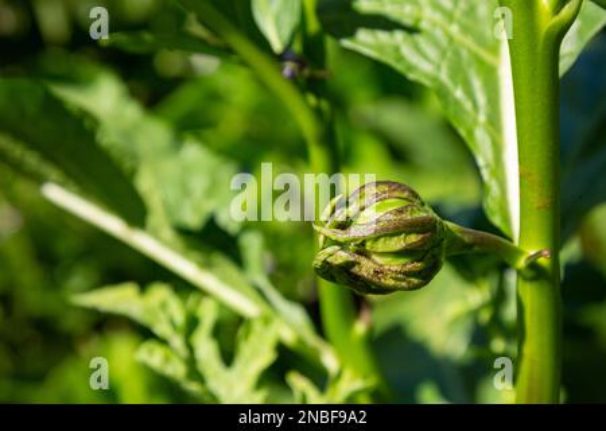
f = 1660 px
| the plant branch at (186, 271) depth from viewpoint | 17 inches |
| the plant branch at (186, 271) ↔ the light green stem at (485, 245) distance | 5 inches |
